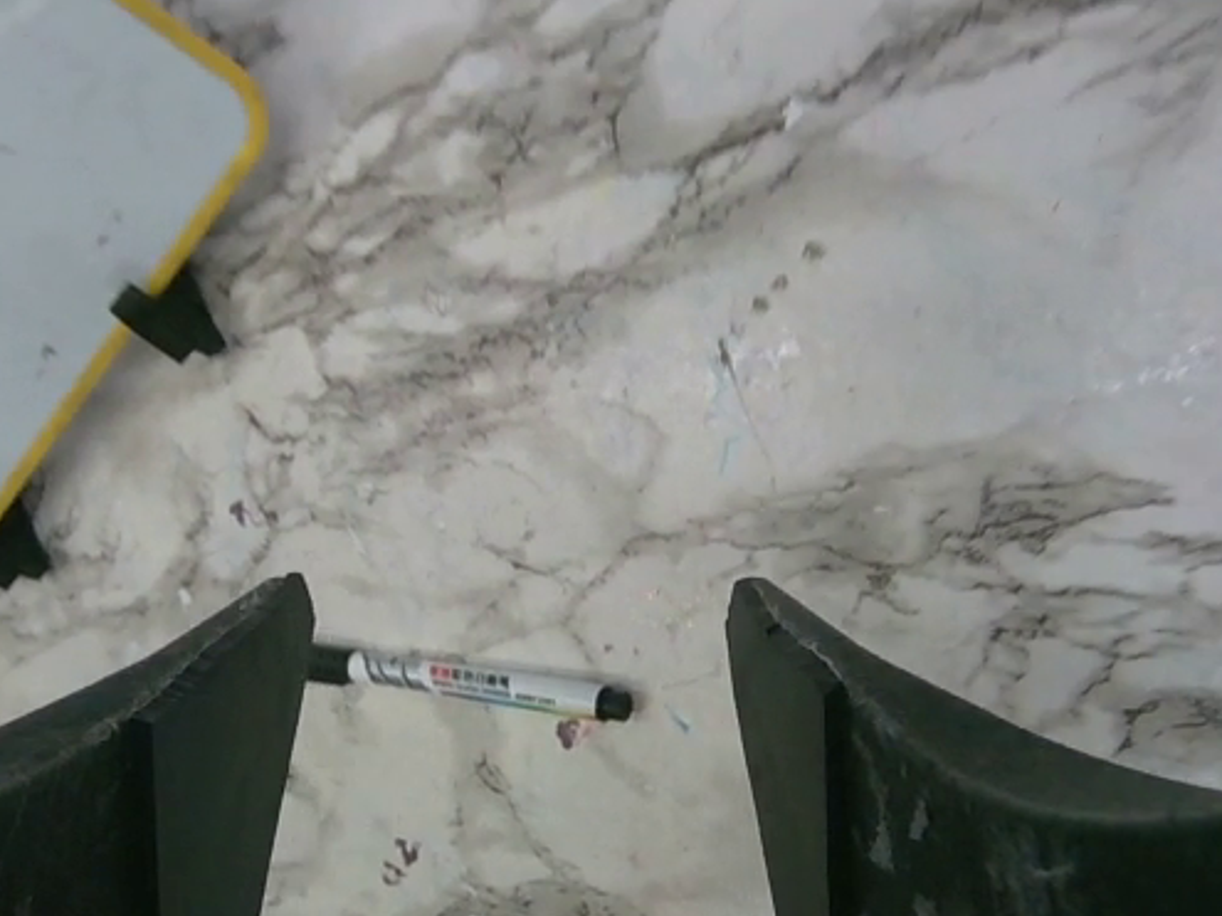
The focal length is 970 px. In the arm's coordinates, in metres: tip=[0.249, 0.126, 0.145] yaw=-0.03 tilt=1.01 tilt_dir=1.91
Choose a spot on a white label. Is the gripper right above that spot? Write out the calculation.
White label: at (475, 682)
Spot straight below the gripper: (771, 565)
Error right in the picture ≈ -0.098 m
Error up in the picture ≈ -0.038 m
Picture right, in the arm's axes = (cos(yaw), sin(yaw)) = (cos(-0.03), sin(-0.03)) = (1.000, -0.030)
Picture up, in the arm's axes = (-sin(yaw), cos(yaw)) = (0.030, 1.000)
Move = error right × picture right + error up × picture up = -0.098 × (1.000, -0.030) + (-0.038) × (0.030, 1.000) = (-0.099, -0.035) m
New position = tip + move = (0.249, 0.126) + (-0.099, -0.035) = (0.150, 0.091) m
Length of the move = √((-0.099)² + (-0.035)²) = 0.105 m
Lined up (within 0.02 m)? 0.105 ≥ 0.02, so no
